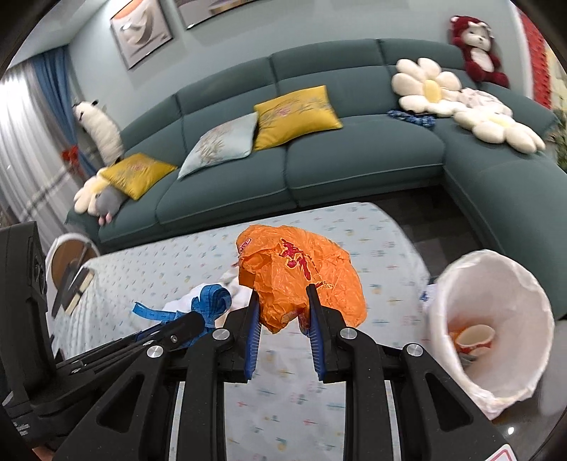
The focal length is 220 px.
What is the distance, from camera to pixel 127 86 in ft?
3.757

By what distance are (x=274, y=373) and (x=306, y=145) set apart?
33.33 inches

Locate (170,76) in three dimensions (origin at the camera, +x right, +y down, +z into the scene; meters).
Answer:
(-0.857, -1.217, 1.142)

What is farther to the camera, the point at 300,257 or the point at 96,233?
the point at 96,233

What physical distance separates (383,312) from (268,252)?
24.6 centimetres

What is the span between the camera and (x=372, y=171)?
766 mm

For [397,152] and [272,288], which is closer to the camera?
[272,288]

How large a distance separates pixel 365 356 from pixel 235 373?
4.4 cm

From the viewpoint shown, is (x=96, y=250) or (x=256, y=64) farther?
(x=96, y=250)

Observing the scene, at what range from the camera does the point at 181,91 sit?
117.1 centimetres

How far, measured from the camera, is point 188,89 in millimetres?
1159

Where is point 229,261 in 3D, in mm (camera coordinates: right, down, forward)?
(-118, 48, 457)

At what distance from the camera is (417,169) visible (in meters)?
0.734

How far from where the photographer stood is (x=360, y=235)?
1.312ft

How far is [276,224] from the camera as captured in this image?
49.5 cm

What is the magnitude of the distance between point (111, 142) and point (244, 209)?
5.316 ft

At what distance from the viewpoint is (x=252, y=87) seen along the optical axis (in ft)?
3.746

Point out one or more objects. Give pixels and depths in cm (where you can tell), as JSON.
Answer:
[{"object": "crumpled orange plastic bag", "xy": [301, 273], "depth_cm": 11.4}, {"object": "white-lined bin", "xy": [496, 319]}, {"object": "paper cup", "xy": [475, 337]}]
